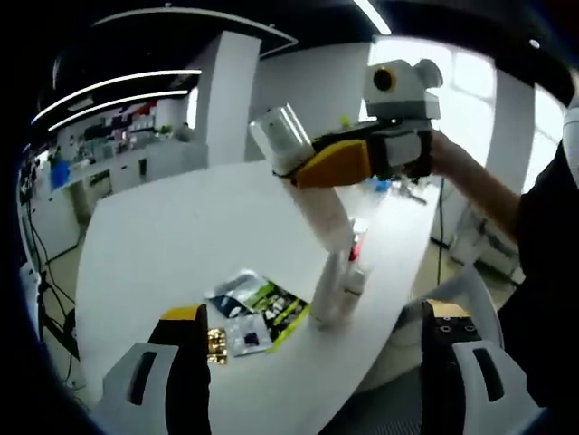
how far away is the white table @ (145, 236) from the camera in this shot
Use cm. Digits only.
39.4
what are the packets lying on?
They're lying on a white tabletop in what looks like a lab or workshop.
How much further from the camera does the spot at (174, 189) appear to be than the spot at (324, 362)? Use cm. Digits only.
46.5
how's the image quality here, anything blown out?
The image is soft and a bit blurry, and the windows at the back are overexposed.
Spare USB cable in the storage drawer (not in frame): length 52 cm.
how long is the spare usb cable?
52 cm
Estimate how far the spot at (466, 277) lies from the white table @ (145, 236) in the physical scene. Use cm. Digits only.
74.1
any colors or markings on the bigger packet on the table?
It has a black and bright green printed design with some silver or white areas.
